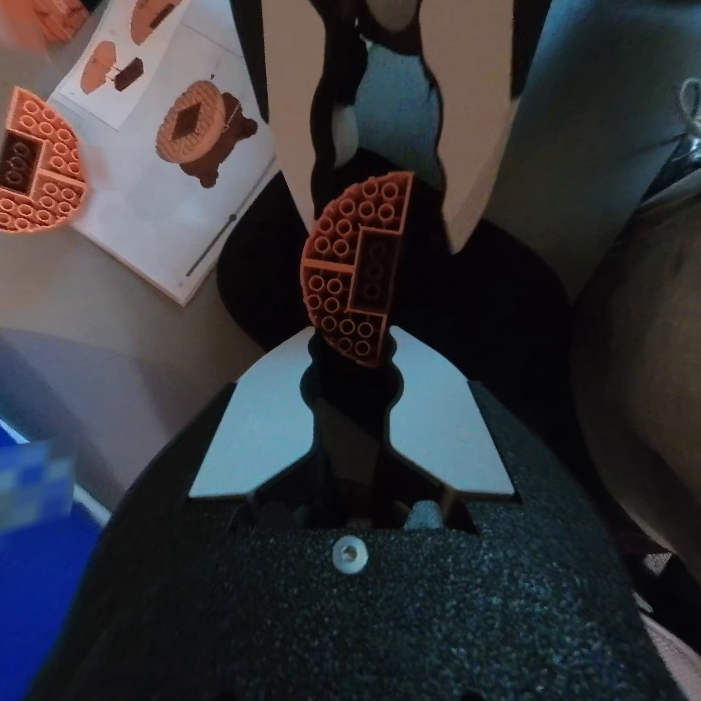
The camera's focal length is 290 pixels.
How far do you reckon the orange half-round brick assy seen at x=352, y=273 is from the spot at pixel x=466, y=290?
a) 1.6in b) 1.0in c) 4.2in d) 2.6in
=> d
What's the straight distance from the spot at pixel x=470, y=111 over to the spot at pixel x=268, y=23?
a) 3.1in b) 2.1in
=> a
Please compute the straight-line distance between the spot at pixel x=14, y=407 and the spot at pixel x=287, y=439.
a) 26.2in b) 15.1in c) 8.7in d) 5.0in
=> c
From where this photo was taken, how far away is the orange half-round brick assy seen at x=352, y=273?
a) 4.8in b) 8.0in
=> a
